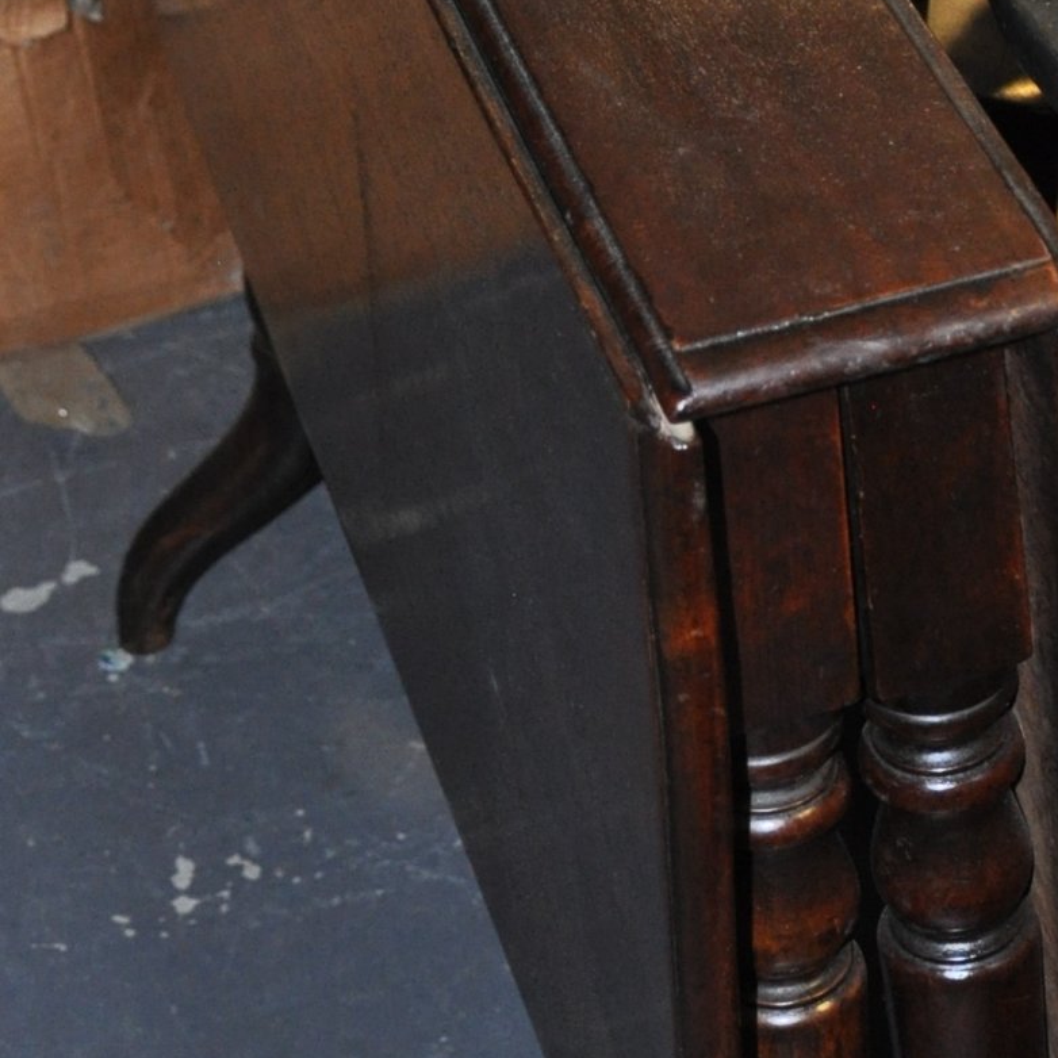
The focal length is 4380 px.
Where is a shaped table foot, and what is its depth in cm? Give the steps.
Position in the image: (215, 505)
Edges: (123, 647), (291, 395)
Apparent size = √((291 - 123)² + (647 - 395)²) = 303 px
True size ≈ 20.8 cm
Depth = focal length × true size / apparent size = 4380 × 20.8 / 303 = 300.7 cm
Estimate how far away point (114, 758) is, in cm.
294.3
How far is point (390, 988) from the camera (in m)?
2.761
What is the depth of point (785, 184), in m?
1.768
